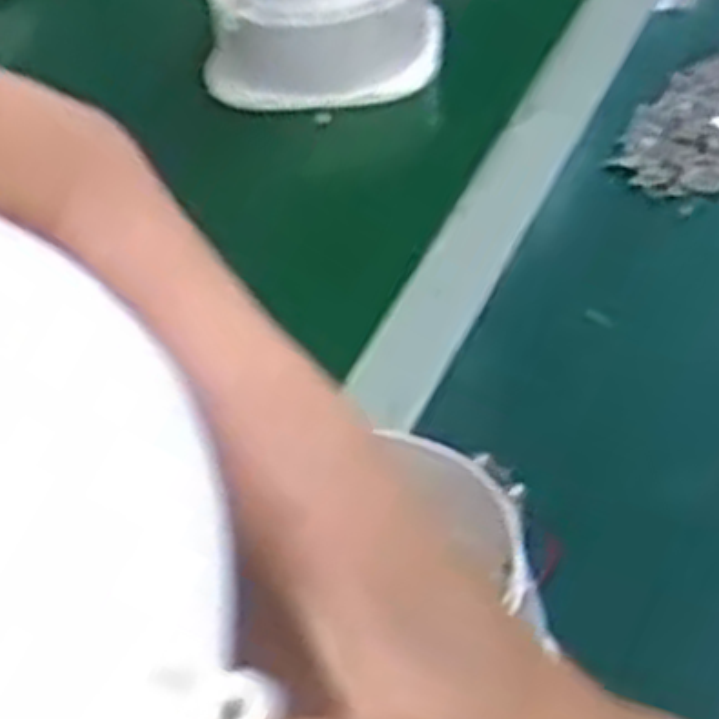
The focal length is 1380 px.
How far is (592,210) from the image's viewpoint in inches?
28.08

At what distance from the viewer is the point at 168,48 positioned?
124.9cm

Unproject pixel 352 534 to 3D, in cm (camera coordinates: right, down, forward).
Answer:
(-0.1, 2.1, 16.4)

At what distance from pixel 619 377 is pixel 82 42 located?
0.766 metres

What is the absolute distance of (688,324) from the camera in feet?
2.080

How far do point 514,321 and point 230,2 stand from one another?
0.294 metres

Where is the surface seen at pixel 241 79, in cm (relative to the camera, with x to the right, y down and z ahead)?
(-6.8, -16.1, 84.4)

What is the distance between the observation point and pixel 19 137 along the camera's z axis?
0.158 m

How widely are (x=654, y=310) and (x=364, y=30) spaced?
267 mm

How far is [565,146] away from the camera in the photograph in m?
0.813

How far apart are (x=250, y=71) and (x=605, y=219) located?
247 millimetres

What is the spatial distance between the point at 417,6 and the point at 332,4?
2.78 inches

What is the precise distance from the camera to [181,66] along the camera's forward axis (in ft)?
4.149

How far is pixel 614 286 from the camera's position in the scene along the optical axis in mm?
655

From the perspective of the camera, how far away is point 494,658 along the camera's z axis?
6.60 inches

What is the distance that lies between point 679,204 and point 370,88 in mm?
217

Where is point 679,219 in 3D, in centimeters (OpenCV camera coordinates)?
(15.9, -6.8, 69.2)

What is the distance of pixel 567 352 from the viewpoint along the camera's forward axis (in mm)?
631
